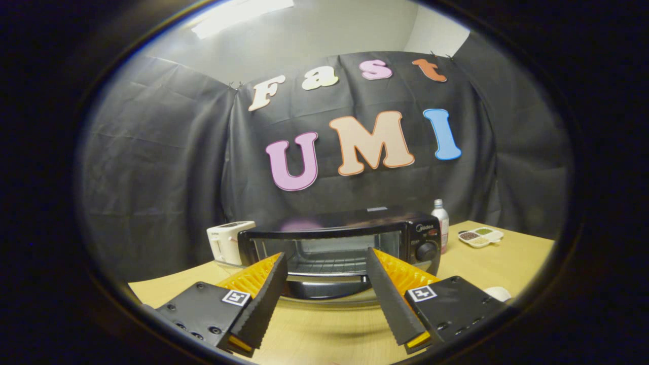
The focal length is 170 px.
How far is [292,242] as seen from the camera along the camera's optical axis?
1.445ft

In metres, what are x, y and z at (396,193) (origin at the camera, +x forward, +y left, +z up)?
(0.671, -0.293, -0.022)

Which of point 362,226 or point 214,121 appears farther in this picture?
point 214,121

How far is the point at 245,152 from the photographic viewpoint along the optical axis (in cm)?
84.6

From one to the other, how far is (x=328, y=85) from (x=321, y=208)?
2.498 ft

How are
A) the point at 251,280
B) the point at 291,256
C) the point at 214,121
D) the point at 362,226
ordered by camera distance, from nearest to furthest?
the point at 251,280 → the point at 362,226 → the point at 291,256 → the point at 214,121

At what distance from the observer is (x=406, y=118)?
2.140ft

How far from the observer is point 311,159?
75.6 centimetres

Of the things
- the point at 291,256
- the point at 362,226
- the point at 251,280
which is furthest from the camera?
the point at 291,256

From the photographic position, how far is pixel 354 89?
71.6cm

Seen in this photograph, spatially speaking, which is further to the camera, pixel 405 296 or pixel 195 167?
pixel 195 167

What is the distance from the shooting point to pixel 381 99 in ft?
2.237

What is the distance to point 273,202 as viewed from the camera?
80.7 centimetres

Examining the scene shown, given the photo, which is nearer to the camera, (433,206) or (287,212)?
(433,206)

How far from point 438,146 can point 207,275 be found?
42.95 inches

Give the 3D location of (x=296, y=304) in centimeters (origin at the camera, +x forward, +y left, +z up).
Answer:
(25.6, 6.5, -27.0)

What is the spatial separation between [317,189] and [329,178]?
0.257 ft

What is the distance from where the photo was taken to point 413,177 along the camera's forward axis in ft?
2.148

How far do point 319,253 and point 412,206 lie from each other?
0.463 meters

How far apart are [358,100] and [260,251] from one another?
827mm

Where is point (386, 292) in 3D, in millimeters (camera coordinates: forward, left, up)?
(82, -37, -76)

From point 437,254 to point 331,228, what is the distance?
17.4 centimetres

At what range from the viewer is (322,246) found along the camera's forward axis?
0.457 m
